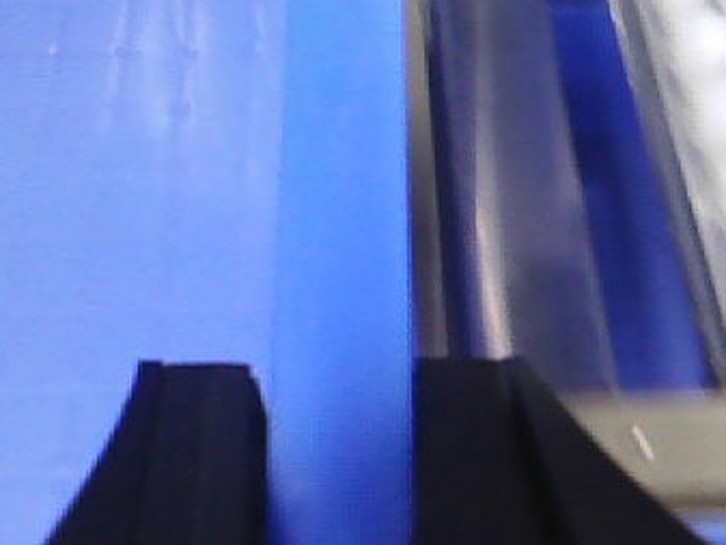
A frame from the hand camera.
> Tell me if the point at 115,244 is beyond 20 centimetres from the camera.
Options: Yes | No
Yes
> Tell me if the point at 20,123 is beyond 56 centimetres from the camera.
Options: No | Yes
No
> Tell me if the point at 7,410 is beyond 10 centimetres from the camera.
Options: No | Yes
Yes
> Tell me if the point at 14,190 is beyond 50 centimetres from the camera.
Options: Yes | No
No
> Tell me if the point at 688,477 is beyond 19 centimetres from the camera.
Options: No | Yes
Yes
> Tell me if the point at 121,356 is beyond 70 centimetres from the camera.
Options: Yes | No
No
